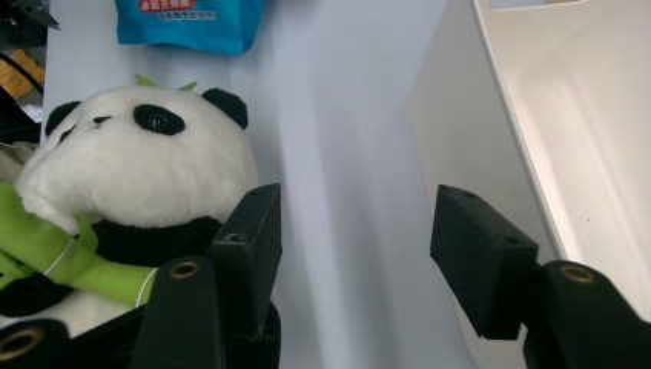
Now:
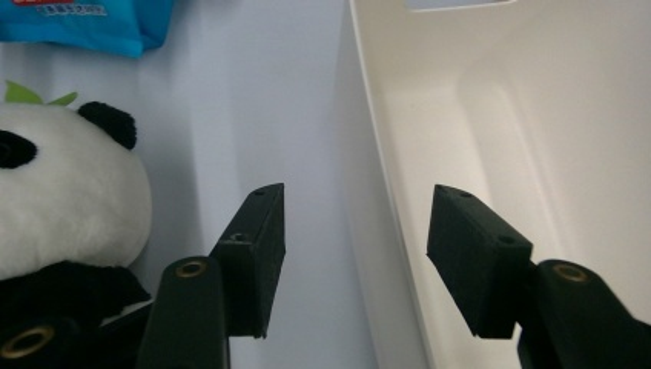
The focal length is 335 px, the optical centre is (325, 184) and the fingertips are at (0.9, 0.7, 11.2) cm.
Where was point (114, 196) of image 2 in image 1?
[240, 164]
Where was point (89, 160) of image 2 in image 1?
[222, 134]
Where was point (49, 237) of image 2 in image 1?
[199, 193]
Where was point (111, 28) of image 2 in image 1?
[217, 31]
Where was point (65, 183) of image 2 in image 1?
[208, 150]
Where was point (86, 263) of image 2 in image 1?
[219, 221]
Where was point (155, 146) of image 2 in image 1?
[251, 133]
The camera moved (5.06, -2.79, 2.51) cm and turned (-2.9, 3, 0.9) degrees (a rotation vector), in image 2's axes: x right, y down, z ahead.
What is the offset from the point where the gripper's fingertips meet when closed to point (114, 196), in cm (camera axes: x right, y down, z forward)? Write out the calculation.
Same point in image 1: (240, 164)
Lens distortion: small
Corrected for the turn = (240, 164) rotated by (2.9, -3, -0.9) degrees = (220, 148)
Parallax in x = 220 - 114 = 106 px
Pixels from centre = 220 - 325 = -105 px
Depth = (focal length * move right - pixels from centre * move ahead) / parallax = (335 * 5.06 - (-105) * 2.51) / 106 = (1695.1 - (-263.55)) / 106 = 1958.65 / 106 = 18.5 cm
Right of the camera: about -11.8 cm
Down from the camera: about 0.6 cm
Offset = (right, down, depth) - fingertips = (-11.8, 0.6, 18.5) - (0.9, 0.7, 11.2) = (-12.7, -0.1, 7.3) cm
If I closed now, would that point be between the fingertips? no
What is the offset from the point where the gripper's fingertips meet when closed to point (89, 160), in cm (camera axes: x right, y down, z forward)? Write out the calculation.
Same point in image 1: (222, 134)
Lens distortion: small
Corrected for the turn = (222, 134) rotated by (2.9, -3, -0.9) degrees = (201, 117)
Parallax in x = 201 - 89 = 112 px
Pixels from centre = 201 - 325 = -124 px
Depth = (focal length * move right - pixels from centre * move ahead) / parallax = (335 * 5.06 - (-124) * 2.51) / 112 = (1695.1 - (-311.24)) / 112 = 2006.34 / 112 = 17.9 cm
Right of the camera = (x - centre x) * depth / focal length = (89 - 325) * 17.9 / 335 = -12.6 cm
Down from the camera = (y - centre y) * depth / focal length = (160 - 184) * 17.9 / 335 = -1.3 cm
Offset = (right, down, depth) - fingertips = (-12.6, -1.3, 17.9) - (0.9, 0.7, 11.2) = (-13.5, -2.0, 6.7) cm
If I closed now, would that point be between the fingertips? no
